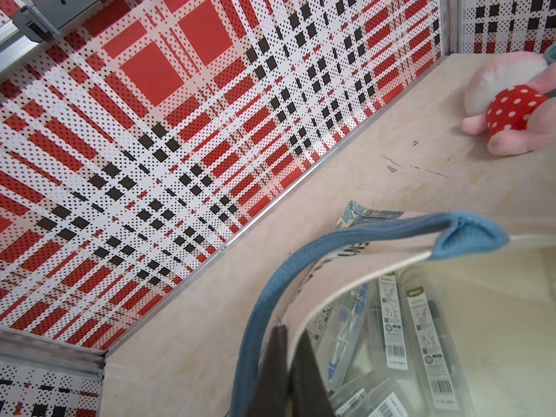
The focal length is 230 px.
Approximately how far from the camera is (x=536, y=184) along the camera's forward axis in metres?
0.33

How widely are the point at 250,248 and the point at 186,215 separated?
0.553 feet

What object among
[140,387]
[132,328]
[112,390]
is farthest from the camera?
[132,328]

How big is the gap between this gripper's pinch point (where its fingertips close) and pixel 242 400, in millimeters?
44

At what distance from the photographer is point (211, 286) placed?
54.4 centimetres

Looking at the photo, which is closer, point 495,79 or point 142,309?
point 495,79

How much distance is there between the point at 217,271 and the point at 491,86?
0.63 meters

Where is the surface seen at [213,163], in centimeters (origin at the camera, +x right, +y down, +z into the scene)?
(-14.4, -9.6, 53.6)

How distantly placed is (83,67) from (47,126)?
105 millimetres

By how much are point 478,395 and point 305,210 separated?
0.38 m

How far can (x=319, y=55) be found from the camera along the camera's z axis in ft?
1.72

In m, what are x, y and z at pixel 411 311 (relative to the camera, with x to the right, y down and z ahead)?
(0.161, 0.117, 0.277)

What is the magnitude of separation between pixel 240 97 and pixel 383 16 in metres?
0.39

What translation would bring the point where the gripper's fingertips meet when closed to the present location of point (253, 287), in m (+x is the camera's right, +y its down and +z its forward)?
(-0.052, 0.100, 0.380)

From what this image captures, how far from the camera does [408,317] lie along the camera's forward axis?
0.28m

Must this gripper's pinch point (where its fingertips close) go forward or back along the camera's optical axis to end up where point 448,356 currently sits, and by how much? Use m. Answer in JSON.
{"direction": "forward", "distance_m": 0.149}

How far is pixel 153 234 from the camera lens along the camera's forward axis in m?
0.55

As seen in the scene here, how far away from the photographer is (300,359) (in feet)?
0.25

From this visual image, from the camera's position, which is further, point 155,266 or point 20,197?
point 155,266

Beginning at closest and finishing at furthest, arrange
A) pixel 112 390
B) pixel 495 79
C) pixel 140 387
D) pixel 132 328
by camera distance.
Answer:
pixel 495 79 → pixel 140 387 → pixel 112 390 → pixel 132 328

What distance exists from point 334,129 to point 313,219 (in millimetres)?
271

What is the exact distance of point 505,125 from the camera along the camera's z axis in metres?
0.35

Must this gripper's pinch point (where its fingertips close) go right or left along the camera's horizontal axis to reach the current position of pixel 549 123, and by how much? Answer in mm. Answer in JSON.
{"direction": "right", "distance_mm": 378}

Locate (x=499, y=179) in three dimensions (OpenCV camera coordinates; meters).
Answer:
(0.349, -0.043, 0.354)

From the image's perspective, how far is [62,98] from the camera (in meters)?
0.38

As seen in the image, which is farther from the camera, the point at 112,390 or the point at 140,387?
the point at 112,390

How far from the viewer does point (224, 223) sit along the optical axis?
0.62m
